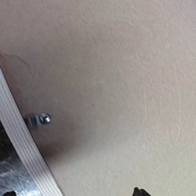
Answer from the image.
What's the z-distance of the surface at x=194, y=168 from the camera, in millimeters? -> 208
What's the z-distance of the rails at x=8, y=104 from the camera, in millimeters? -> 126
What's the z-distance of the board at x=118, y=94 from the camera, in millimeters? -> 162
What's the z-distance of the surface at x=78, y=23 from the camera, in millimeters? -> 149
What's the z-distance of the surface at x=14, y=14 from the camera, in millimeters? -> 128
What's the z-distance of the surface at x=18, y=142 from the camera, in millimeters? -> 128
